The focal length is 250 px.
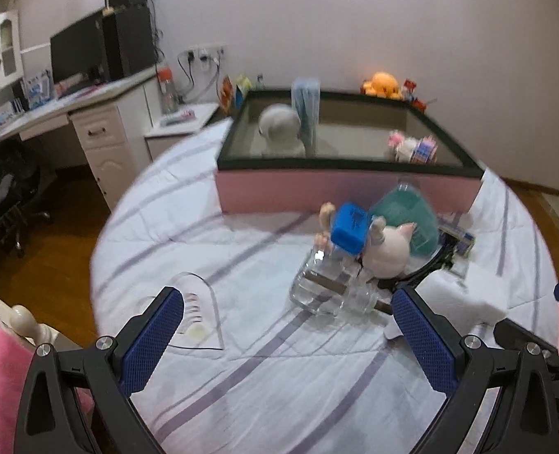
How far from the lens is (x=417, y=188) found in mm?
216

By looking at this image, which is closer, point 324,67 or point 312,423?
point 312,423

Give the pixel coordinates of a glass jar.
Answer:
(325, 290)

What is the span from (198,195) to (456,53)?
163.2 centimetres

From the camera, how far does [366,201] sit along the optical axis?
22.8cm

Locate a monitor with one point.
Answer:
[82, 48]

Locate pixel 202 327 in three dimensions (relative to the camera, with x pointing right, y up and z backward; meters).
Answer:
(-0.051, -0.067, -0.154)

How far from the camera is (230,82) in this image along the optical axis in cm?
108.0

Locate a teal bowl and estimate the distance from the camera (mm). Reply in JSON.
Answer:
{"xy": [405, 216], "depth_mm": 186}

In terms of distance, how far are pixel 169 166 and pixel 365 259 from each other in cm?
25.9

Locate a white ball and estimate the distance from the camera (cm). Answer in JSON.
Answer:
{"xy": [282, 126], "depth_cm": 25.5}

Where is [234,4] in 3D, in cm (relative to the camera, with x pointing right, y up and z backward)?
(-24.0, 111.5, -89.0)

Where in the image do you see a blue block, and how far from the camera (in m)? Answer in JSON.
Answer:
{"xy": [349, 233], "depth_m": 0.140}

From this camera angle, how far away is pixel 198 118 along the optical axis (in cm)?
111.7

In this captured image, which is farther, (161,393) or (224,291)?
(224,291)

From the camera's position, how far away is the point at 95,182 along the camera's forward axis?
153.2 cm

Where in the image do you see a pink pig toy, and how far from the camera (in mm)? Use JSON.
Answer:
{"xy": [389, 251], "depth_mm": 168}

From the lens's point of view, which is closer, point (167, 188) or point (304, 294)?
point (304, 294)

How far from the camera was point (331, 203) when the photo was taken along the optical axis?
23.0 centimetres

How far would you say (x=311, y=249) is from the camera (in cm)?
20.3

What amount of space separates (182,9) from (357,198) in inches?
55.79

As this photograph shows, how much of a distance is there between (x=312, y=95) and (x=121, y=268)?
0.266 m

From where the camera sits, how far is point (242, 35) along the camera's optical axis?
3.343 feet
